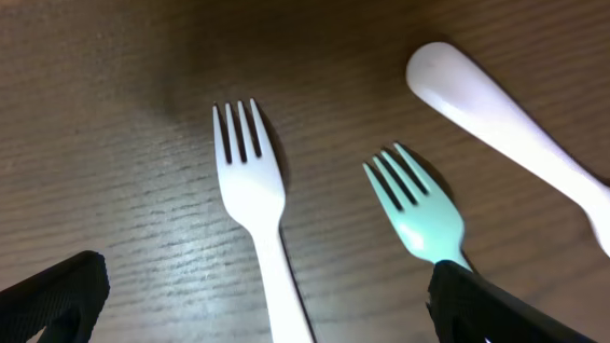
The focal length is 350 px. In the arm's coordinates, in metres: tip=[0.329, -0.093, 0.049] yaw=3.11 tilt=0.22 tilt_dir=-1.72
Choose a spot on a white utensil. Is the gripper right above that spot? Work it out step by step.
White utensil: at (448, 82)
Spot straight below the gripper: (262, 207)
Error right in the picture ≈ 0.074 m
Error up in the picture ≈ 0.053 m
Picture right, in the arm's axes = (cos(yaw), sin(yaw)) = (cos(3.11), sin(3.11)) = (-1.000, 0.032)
Picture up, in the arm's axes = (-sin(yaw), cos(yaw)) = (-0.032, -1.000)
Move = error right × picture right + error up × picture up = 0.074 × (-1.000, 0.032) + 0.053 × (-0.032, -1.000) = (-0.076, -0.051) m
Goal = tip + move = (0.329, -0.093) + (-0.076, -0.051) = (0.253, -0.144) m
Length of the move = √((-0.076)² + (-0.051)²) = 0.092 m
Lined up (within 0.02 m)? 0.092 ≥ 0.02, so no
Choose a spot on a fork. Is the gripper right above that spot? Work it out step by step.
Fork: at (425, 217)
Spot straight below the gripper: (262, 207)
Error right in the picture ≈ 0.067 m
Error up in the picture ≈ -0.001 m
Picture right, in the arm's axes = (cos(yaw), sin(yaw)) = (cos(3.11), sin(3.11)) = (-1.000, 0.032)
Picture up, in the arm's axes = (-sin(yaw), cos(yaw)) = (-0.032, -1.000)
Move = error right × picture right + error up × picture up = 0.067 × (-1.000, 0.032) + (-0.001) × (-0.032, -1.000) = (-0.067, 0.003) m
Goal = tip + move = (0.329, -0.093) + (-0.067, 0.003) = (0.262, -0.090) m
Length of the move = √((-0.067)² + 0.003²) = 0.067 m
Lined up (within 0.02 m)? 0.067 ≥ 0.02, so no
